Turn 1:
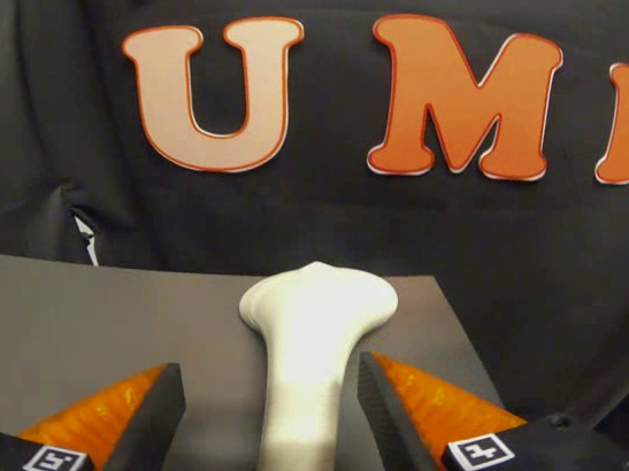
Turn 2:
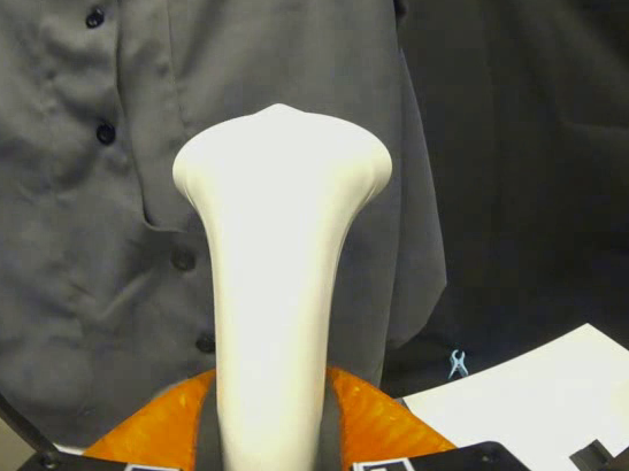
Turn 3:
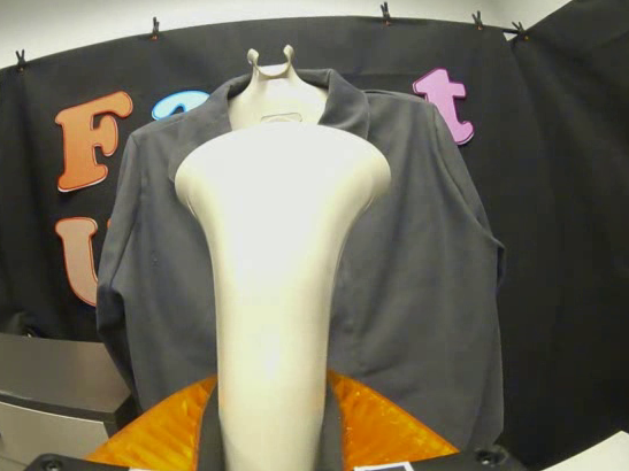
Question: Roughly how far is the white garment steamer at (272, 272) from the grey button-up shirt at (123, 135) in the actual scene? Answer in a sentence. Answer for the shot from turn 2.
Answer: My estimate is 7 inches.

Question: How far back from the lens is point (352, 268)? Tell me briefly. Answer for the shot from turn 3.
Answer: 16 inches, roughly.

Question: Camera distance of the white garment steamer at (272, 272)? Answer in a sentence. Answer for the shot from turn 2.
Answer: It's about 5 inches away.

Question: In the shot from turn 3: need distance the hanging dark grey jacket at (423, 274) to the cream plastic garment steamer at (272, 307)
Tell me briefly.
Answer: Roughly 12 inches.

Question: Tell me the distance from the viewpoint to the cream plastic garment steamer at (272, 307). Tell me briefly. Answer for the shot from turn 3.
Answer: Looks like 5 inches.

